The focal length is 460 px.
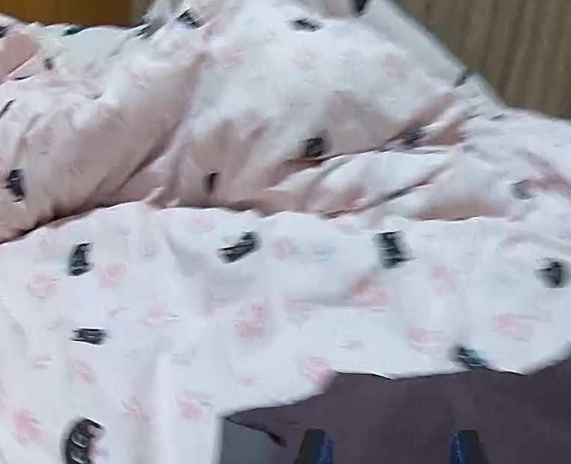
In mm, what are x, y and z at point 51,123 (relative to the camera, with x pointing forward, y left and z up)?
(409, 234, 116)

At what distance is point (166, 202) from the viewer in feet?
1.509

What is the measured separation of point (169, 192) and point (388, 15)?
0.629 m

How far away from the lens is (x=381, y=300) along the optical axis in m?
0.344

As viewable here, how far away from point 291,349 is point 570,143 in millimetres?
480

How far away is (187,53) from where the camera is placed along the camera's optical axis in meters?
0.443

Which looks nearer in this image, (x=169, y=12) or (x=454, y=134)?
(x=454, y=134)

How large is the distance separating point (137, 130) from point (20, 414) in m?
0.281

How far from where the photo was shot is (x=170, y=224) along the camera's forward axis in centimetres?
40.3

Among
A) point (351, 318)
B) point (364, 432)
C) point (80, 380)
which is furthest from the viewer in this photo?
point (351, 318)

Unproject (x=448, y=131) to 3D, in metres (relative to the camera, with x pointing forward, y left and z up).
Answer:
(0.480, -0.174, 0.116)

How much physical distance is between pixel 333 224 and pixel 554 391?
0.779 feet

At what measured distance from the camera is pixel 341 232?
37.5cm

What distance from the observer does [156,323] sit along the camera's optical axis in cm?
32.4

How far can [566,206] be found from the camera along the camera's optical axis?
0.459 metres

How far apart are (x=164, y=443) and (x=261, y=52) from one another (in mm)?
346

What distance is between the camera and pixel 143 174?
17.96 inches

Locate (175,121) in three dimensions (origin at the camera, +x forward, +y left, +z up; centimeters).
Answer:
(44.9, 11.3, 11.3)

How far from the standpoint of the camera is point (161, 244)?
392 millimetres

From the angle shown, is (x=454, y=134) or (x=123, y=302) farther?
(x=454, y=134)

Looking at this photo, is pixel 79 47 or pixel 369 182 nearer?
pixel 369 182

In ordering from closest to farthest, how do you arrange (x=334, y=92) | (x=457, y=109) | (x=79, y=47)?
1. (x=334, y=92)
2. (x=457, y=109)
3. (x=79, y=47)

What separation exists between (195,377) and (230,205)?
0.198 meters
